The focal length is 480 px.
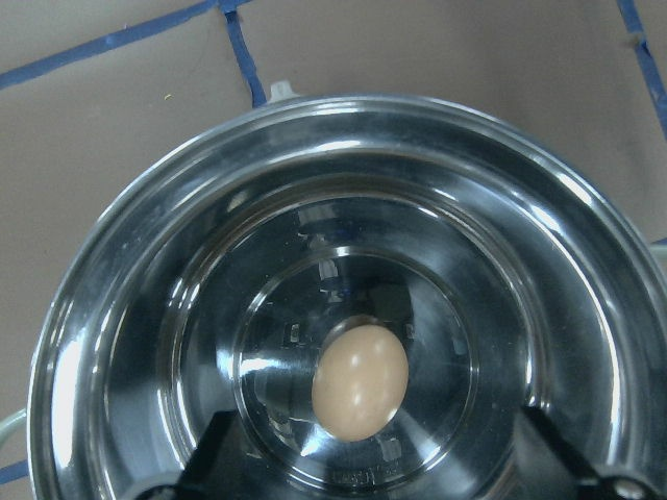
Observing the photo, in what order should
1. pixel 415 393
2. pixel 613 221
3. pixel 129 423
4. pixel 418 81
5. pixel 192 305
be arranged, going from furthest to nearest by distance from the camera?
pixel 418 81 → pixel 415 393 → pixel 192 305 → pixel 129 423 → pixel 613 221

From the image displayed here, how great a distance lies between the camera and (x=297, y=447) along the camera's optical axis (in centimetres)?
26.1

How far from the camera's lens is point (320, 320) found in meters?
0.26

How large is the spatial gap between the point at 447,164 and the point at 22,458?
31.8cm

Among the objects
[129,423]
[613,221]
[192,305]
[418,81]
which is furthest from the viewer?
[418,81]

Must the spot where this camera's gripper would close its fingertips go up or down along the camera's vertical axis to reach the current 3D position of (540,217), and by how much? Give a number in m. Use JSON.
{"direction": "up", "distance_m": 0.071}

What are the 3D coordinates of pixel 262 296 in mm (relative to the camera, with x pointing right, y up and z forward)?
(-40, -25, 251)

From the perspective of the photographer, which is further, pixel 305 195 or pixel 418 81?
pixel 418 81

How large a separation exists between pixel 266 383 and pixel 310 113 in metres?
0.15

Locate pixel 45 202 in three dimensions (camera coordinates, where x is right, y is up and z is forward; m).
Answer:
(-0.186, 0.030, 0.305)

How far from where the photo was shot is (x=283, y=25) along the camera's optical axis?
12.03 inches

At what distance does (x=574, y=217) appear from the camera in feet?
0.59

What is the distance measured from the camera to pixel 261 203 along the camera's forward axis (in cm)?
21.2

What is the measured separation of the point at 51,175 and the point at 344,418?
23.7 cm

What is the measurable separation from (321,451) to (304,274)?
97 mm

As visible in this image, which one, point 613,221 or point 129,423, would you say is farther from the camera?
point 129,423

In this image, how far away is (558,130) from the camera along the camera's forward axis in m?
0.30

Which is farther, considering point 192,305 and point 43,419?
point 192,305

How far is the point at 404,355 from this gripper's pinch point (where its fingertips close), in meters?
0.09

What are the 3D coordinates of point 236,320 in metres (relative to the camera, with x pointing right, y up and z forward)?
(-0.053, -0.037, 0.248)

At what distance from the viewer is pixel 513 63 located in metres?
0.30

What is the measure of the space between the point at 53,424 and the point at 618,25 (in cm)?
37.2

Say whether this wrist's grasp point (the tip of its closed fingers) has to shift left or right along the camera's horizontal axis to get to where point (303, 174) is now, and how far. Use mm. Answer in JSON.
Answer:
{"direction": "left", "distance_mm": 26}

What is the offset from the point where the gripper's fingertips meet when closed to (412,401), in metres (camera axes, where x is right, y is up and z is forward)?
(0.028, -0.023, 0.098)

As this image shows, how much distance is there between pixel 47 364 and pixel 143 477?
0.07 metres

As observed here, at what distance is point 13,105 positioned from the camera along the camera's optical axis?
12.04 inches

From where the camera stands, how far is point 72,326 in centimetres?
17.7
